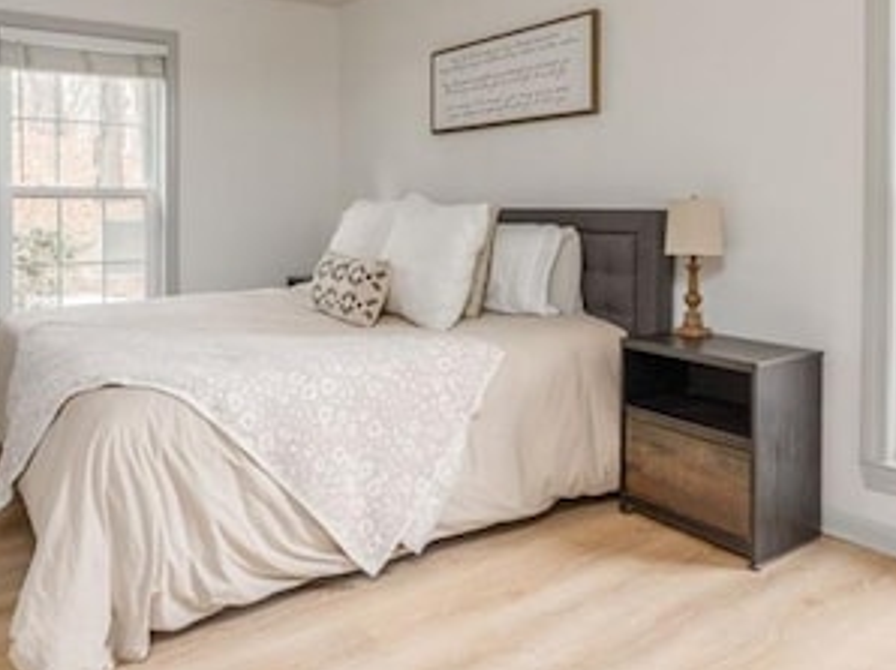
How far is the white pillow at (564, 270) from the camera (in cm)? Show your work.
Edge pixels: (567, 225), (566, 314)
Actual span ≈ 37.1 cm
Span in the image = √((567 − 566)² + (314 − 225)²) = 89 px
Focal length ≈ 830 px
Depth = focal length × actual span / span in the image = 830 × 37.1 / 89 = 346.0 cm
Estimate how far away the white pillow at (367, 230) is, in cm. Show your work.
Edge pixels: (327, 252), (398, 203)
Actual span ≈ 40.0 cm
Span in the image = √((398 − 327)² + (252 − 203)²) = 86 px
Depth = focal length × actual span / span in the image = 830 × 40.0 / 86 = 386.0 cm
